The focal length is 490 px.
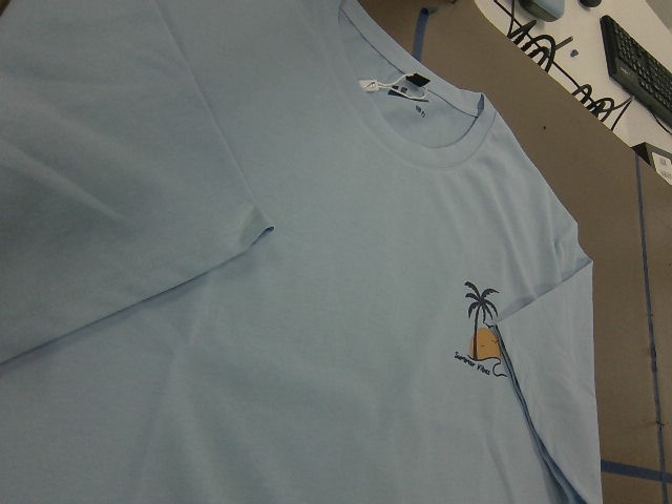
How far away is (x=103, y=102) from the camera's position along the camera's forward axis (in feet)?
0.800

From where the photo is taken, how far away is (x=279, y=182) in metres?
0.296

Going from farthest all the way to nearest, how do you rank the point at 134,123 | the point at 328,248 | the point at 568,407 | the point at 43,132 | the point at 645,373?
the point at 645,373
the point at 568,407
the point at 328,248
the point at 134,123
the point at 43,132

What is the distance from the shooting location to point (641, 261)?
0.590 meters

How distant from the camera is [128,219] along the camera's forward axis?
9.36 inches

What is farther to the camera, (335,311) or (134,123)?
(335,311)

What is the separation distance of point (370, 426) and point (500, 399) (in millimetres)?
131

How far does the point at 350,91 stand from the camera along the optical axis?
0.351m

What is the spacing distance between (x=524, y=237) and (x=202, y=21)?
1.048 ft

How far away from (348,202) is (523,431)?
22.9 cm

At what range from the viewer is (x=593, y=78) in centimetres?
88.4

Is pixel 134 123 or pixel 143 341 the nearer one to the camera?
pixel 143 341

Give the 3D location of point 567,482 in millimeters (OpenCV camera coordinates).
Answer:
(184, 182, 388)

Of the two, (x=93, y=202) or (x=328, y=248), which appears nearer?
(x=93, y=202)

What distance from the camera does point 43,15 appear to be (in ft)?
0.774

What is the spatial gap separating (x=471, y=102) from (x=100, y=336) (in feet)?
1.193

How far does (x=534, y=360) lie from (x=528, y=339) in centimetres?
1.8

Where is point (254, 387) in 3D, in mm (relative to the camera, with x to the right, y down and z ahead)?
(-43, 70, 257)

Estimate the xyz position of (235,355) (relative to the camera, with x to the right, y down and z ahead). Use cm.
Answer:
(-5.3, 5.2, 25.5)

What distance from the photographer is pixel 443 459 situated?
32.5 cm

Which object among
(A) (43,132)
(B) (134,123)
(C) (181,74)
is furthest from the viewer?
(C) (181,74)

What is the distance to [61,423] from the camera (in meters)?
0.203

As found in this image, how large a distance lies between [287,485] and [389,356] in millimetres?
102
